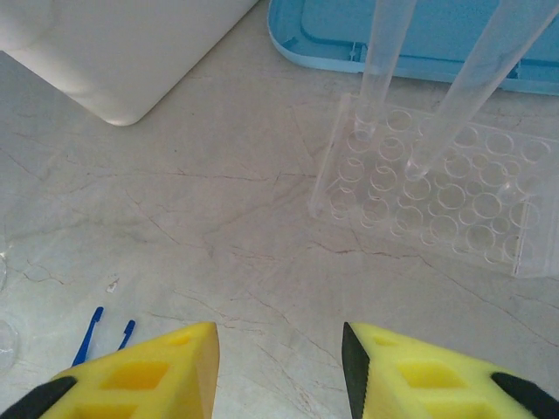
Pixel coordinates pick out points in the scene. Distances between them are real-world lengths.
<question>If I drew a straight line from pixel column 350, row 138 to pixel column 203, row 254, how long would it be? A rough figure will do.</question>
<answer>128 mm</answer>
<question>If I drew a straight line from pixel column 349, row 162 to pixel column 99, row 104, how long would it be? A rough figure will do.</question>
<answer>169 mm</answer>
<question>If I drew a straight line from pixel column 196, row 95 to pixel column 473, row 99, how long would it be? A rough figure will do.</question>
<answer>193 mm</answer>
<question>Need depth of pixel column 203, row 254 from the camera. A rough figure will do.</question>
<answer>232 mm</answer>
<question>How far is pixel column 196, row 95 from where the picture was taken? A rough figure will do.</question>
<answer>263 mm</answer>
